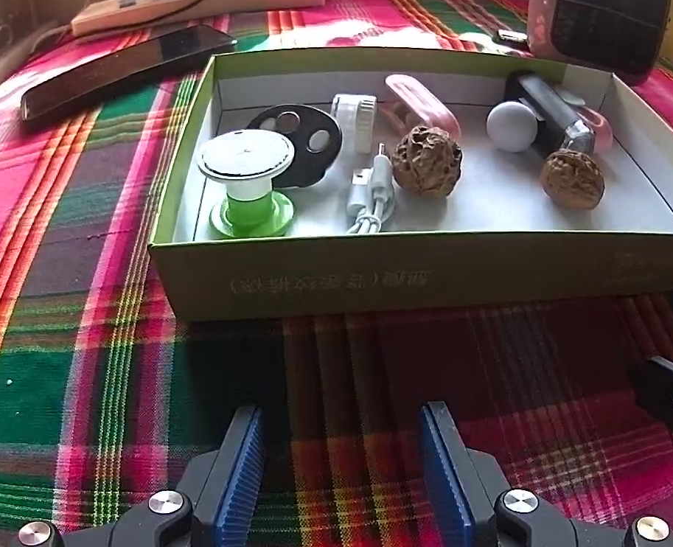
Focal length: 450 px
### For this image, is the camera closer to the phone near x=127, y=71 or not, when compared with the plaid cloth near x=46, y=388? Write 1 for yes and 0 for no.
0

### For this image, is the camera closer to the white ball near x=511, y=127 or not, when compared with the shallow green-and-white box near x=437, y=278? Write 1 for yes and 0 for no.
0

### For this image, is the camera closer to point x=604, y=499 or not, when compared with the green-based spool near x=249, y=182? Write 1 for yes and 0 for no.
1

### For this image, is the camera closer to point x=162, y=225 or not, when compared with point x=488, y=189? Write 1 for yes and 0 for no.
1

### For this image, is the camera closer to point x=43, y=483 or not, when compared with point x=417, y=152? Write 1 for yes and 0 for no.
1

